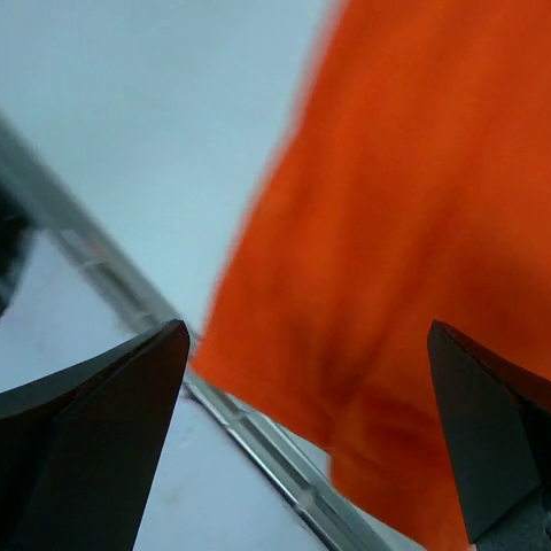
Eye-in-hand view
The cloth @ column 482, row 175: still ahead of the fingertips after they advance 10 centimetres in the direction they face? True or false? False.
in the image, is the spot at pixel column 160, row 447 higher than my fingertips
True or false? False.
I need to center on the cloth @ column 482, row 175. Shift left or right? Right.
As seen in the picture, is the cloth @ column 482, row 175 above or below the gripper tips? Above.
